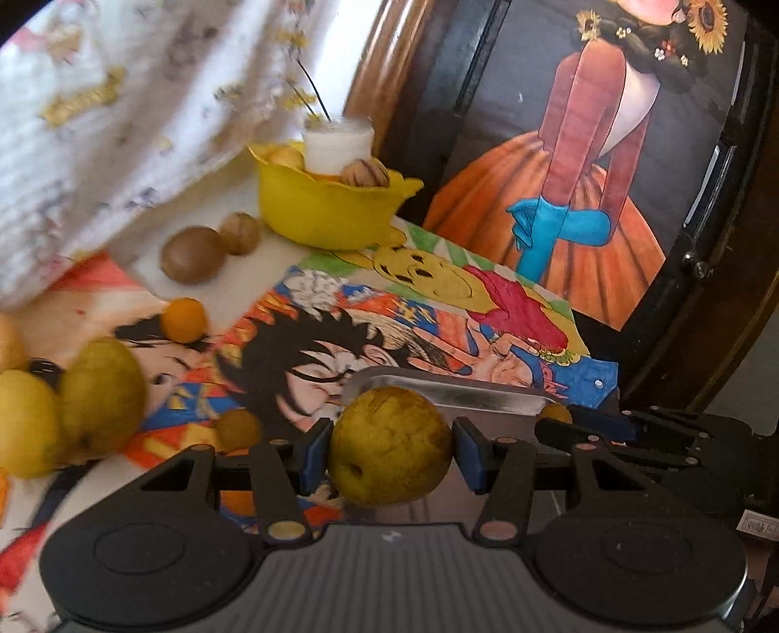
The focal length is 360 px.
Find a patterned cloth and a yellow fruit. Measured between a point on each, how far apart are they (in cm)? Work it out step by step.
Patterned cloth: at (128, 100), depth ≈ 15.8 cm
Yellow fruit: at (390, 445), depth ≈ 12.2 cm
Gap across the image ≈ 27.3 cm
Depth gap = 15.8 - 12.2 = 3.6 cm
Distance = √(gap across the image² + depth gap²) = √(27.3² + 3.6²) = 27.5 cm
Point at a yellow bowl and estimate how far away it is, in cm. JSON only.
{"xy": [323, 214], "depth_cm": 36.0}
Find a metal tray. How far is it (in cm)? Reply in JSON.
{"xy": [499, 409], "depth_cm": 28.2}
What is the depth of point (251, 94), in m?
0.297
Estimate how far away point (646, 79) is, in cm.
48.4
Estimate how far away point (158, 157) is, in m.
0.235
